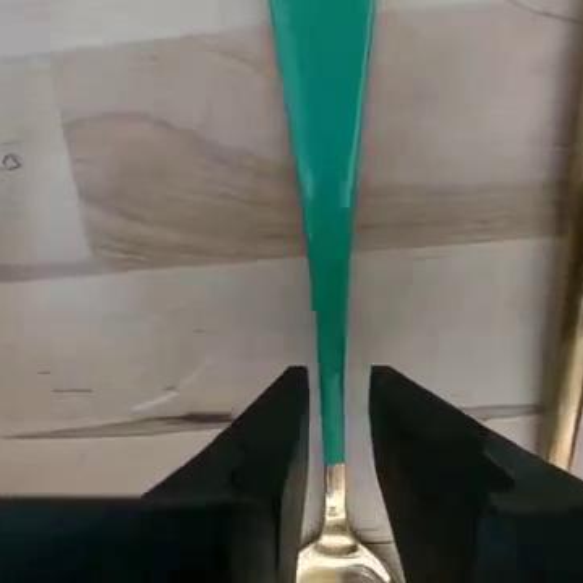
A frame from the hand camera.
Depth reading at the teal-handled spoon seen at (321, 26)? 91 mm
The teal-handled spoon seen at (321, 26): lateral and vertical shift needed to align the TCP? 4 mm to the left, then 67 mm up
